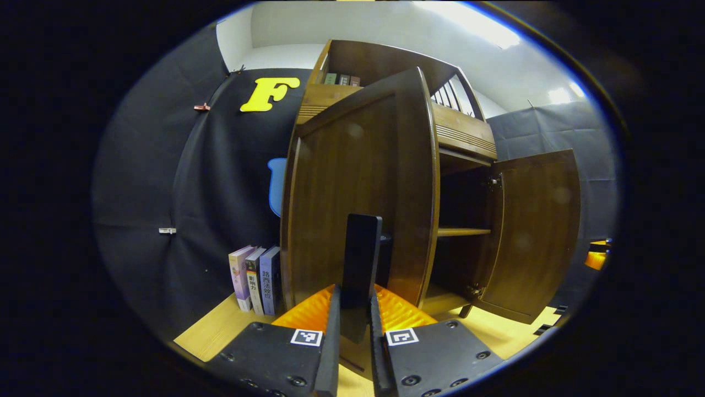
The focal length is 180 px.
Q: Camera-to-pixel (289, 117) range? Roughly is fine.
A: 0.78 m
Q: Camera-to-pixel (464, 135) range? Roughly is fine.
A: 0.38 m
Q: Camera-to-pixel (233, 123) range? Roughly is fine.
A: 0.68 m
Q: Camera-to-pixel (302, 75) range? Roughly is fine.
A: 0.81 m
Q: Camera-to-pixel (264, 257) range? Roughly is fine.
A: 0.45 m
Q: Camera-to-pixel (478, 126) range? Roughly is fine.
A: 0.39 m
